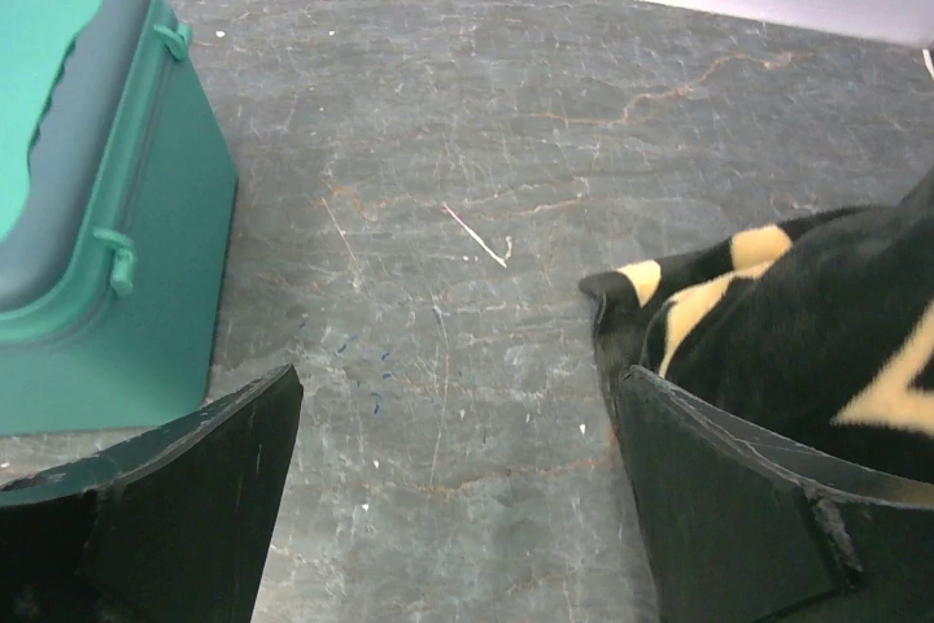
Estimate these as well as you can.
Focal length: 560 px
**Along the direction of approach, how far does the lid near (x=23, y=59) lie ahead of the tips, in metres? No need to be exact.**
0.16 metres

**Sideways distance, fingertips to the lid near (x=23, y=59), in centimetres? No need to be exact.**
19 centimetres to the left

